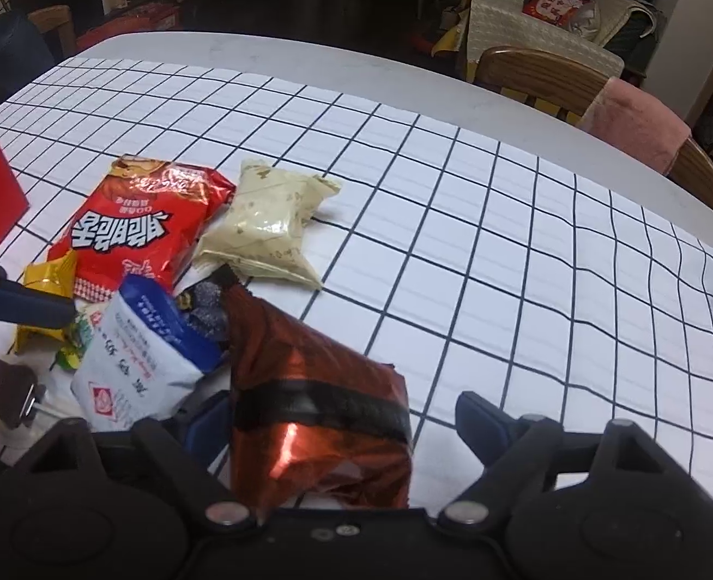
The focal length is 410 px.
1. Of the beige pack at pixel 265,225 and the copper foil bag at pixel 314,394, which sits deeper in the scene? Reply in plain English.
The beige pack is more distant.
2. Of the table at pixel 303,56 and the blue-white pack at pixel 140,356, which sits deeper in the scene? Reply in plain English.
The table is more distant.
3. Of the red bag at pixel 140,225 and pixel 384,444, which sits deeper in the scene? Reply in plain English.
The red bag at pixel 140,225 is more distant.
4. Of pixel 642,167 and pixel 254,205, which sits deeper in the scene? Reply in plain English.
Pixel 642,167 is more distant.
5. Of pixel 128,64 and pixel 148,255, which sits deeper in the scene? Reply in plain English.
Pixel 128,64 is more distant.
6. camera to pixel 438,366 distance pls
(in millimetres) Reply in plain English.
Its depth is about 209 mm.
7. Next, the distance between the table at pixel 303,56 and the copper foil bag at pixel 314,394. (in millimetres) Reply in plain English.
424 mm
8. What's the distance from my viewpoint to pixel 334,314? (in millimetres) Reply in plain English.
221 mm, roughly.
